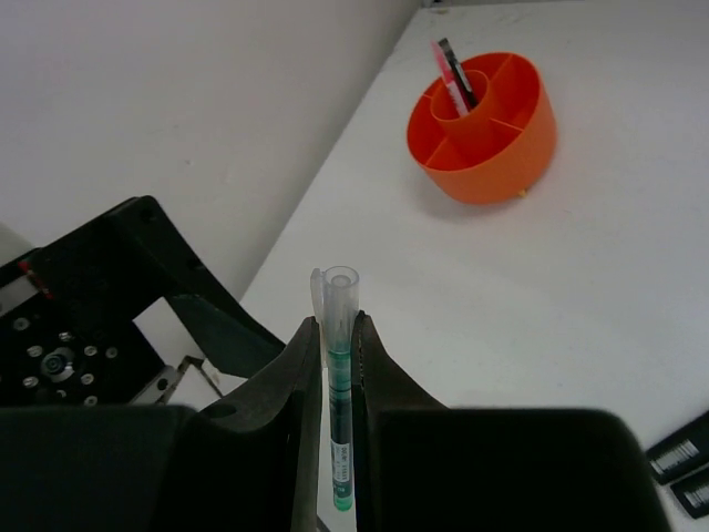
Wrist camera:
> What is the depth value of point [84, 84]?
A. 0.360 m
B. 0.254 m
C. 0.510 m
C. 0.510 m
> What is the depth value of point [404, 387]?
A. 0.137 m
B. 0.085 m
B. 0.085 m
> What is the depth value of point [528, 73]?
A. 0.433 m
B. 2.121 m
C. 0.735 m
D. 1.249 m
A. 0.433 m
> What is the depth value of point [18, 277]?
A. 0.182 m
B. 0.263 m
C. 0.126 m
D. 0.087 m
A. 0.182 m
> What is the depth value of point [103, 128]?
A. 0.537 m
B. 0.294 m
A. 0.537 m
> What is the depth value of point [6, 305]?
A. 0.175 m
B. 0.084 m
A. 0.175 m
